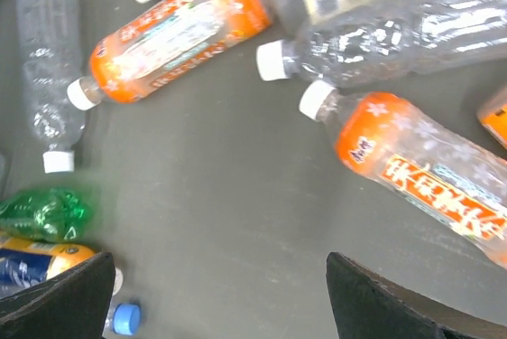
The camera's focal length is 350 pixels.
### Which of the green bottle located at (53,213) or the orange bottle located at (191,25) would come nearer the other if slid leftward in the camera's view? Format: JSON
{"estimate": "the orange bottle"}

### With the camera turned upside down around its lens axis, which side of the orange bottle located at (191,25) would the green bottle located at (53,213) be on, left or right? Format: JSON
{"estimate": "right"}

